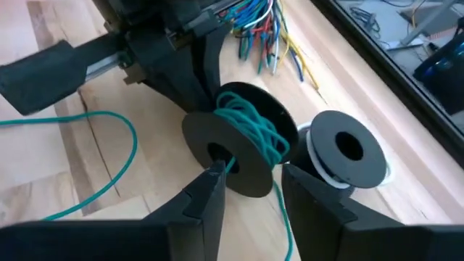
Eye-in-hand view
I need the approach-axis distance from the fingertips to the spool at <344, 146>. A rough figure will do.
Approx. 8 cm.
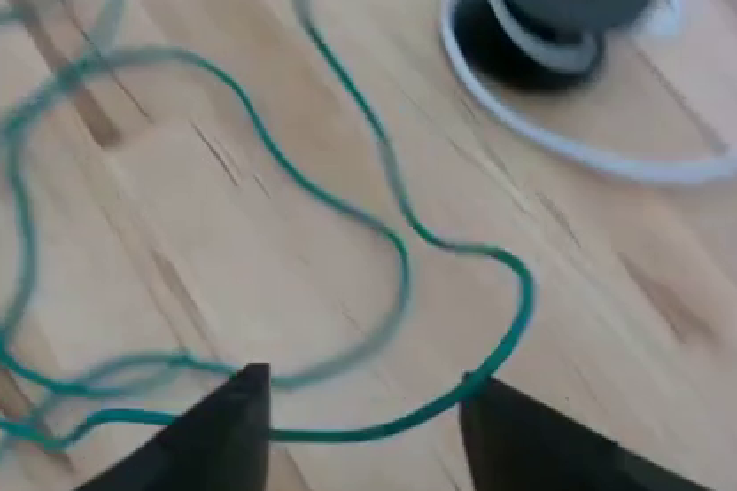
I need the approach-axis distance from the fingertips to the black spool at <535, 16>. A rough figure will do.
Approx. 13 cm.
